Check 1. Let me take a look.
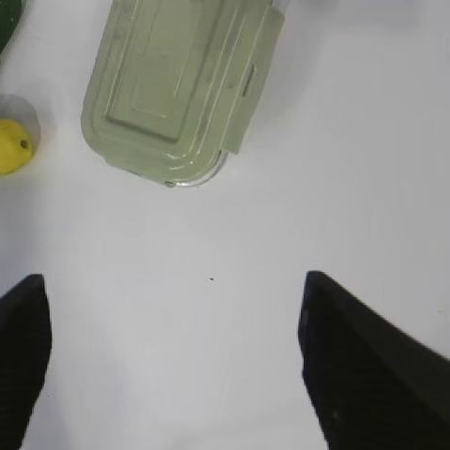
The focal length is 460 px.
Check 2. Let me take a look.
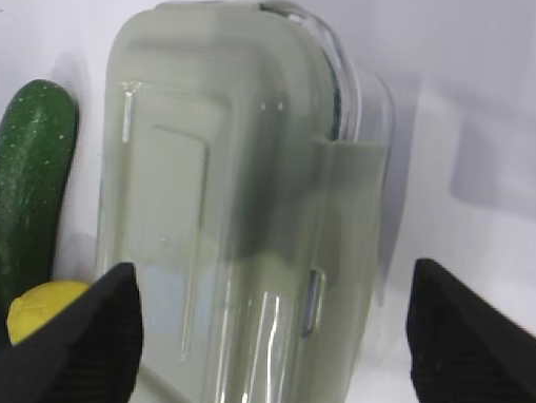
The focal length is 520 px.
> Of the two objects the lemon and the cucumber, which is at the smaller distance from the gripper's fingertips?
The lemon.
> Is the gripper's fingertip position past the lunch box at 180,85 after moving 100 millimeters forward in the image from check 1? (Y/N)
N.
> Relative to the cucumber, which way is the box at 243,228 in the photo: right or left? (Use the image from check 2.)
Right.
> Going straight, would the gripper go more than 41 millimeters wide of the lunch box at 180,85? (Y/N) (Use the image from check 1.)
N.
